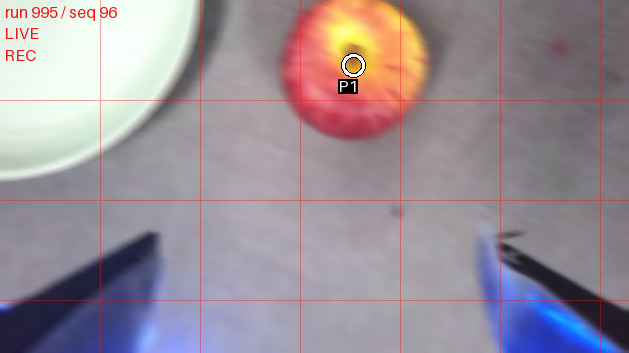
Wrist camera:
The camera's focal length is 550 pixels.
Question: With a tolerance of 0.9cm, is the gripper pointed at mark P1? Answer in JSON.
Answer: {"estimate": false}

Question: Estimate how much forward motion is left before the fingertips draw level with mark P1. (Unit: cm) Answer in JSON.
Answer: {"estimate_cm": 13.4}

